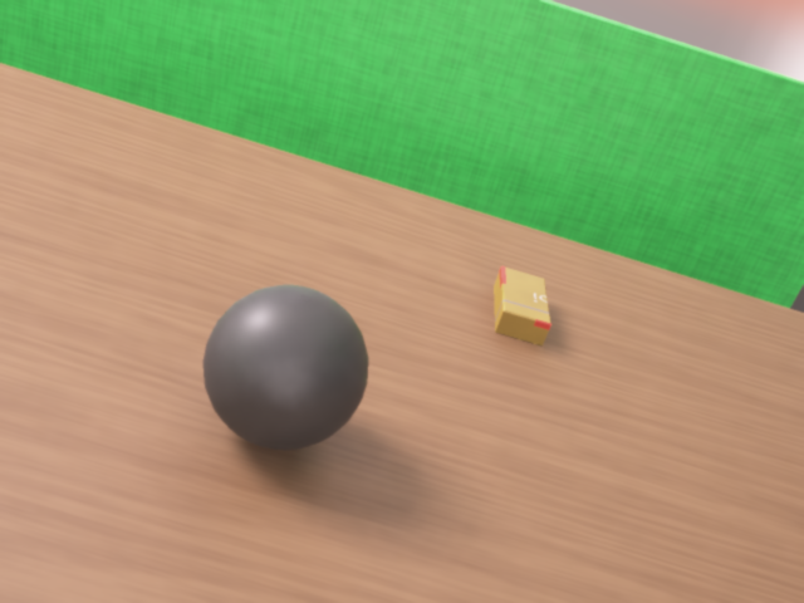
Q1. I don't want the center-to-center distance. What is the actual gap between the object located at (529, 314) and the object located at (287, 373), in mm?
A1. 144

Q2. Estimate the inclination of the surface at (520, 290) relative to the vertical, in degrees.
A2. 90

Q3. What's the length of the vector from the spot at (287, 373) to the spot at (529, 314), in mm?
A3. 214

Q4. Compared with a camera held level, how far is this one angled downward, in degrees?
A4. 27

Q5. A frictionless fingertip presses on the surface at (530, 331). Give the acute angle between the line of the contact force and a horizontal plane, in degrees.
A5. 0

